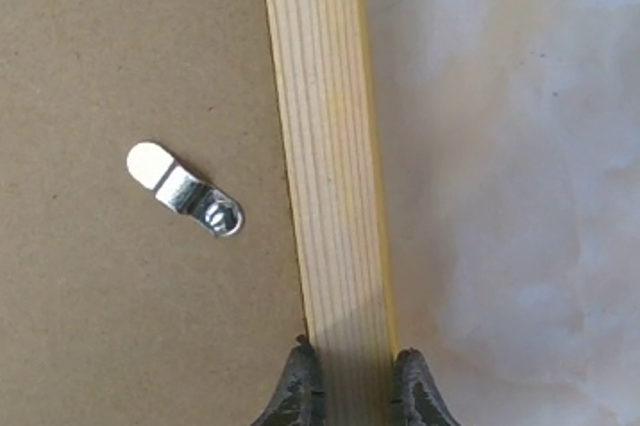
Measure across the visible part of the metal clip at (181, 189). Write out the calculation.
Actual size ~ 2.5 cm
Endpoints: (130, 151), (237, 230)
Size in the image = sqrt((237 - 130)**2 + (230 - 151)**2) = 133 px
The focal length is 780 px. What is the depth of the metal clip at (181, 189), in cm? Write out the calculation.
Distance = focal length * actual size / size in the image = 780 * 2.5 / 133 = 14.7 cm
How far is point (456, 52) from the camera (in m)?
0.14
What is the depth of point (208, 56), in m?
0.14
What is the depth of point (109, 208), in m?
0.15
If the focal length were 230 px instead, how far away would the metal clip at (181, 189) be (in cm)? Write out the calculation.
Distance = focal length * actual size / size in the image = 230 * 2.5 / 133 = 4.3 cm
